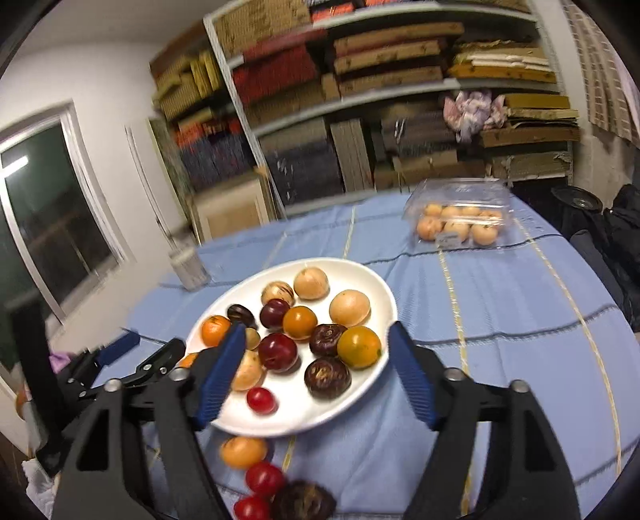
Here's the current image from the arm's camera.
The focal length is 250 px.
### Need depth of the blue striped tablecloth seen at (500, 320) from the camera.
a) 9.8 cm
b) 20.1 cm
b) 20.1 cm

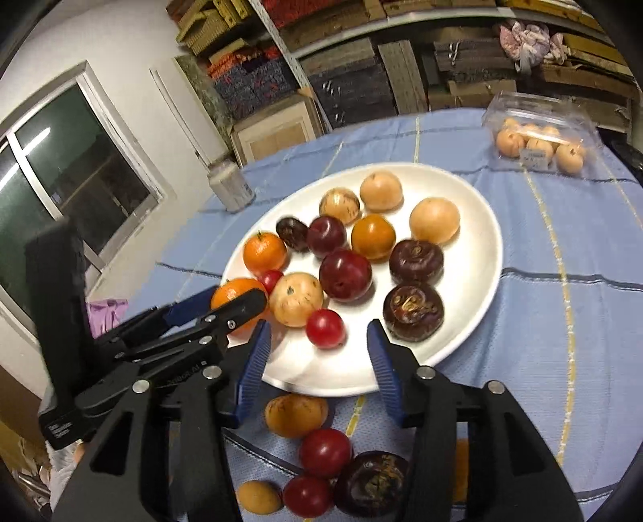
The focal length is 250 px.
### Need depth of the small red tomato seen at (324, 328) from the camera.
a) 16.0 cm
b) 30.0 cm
a) 16.0 cm

